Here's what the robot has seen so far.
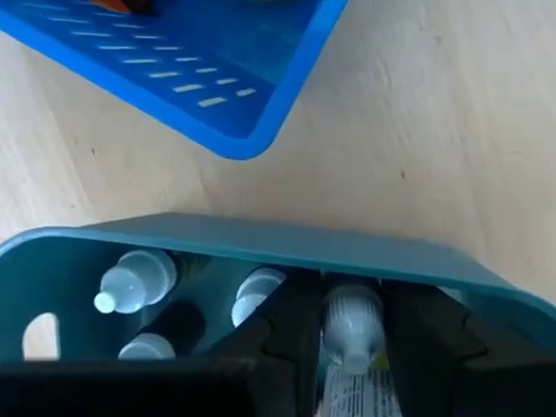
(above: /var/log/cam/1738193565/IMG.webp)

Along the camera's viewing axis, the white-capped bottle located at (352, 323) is 8.3 cm out.
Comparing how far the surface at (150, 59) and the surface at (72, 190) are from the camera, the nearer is the surface at (150, 59).
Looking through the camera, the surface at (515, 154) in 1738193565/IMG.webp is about 12.9 cm away.
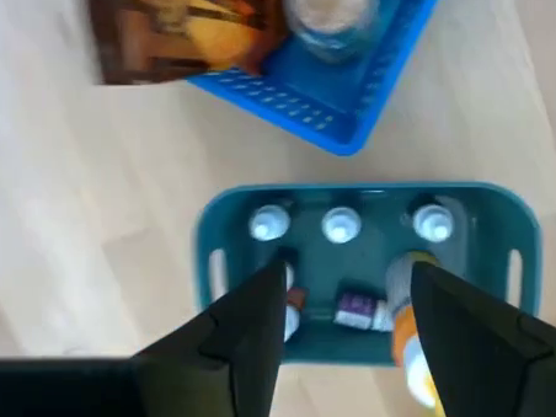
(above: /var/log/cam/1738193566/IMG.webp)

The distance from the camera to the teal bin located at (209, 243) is 20.0 cm.
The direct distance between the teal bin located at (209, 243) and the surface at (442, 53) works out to 15.7 cm.
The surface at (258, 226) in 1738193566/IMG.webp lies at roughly 20.0 cm from the camera.
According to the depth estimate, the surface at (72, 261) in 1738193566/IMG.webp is 28.2 cm from the camera.
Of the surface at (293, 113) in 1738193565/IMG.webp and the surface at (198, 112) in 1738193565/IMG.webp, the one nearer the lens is the surface at (198, 112) in 1738193565/IMG.webp.
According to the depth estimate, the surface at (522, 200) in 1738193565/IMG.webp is 13.2 cm from the camera.
